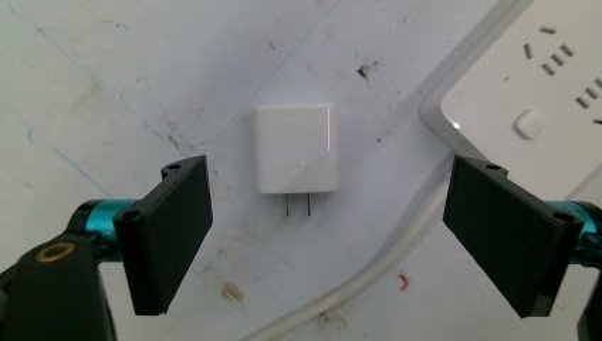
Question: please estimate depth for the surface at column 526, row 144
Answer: 6 inches

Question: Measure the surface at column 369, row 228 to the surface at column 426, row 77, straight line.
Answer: 4 inches

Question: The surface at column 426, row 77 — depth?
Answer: 7 inches

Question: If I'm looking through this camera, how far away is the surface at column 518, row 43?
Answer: 6 inches

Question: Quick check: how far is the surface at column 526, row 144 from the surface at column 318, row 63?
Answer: 5 inches

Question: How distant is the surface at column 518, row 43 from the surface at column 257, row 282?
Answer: 8 inches

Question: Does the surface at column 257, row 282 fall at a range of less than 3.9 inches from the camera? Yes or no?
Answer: No

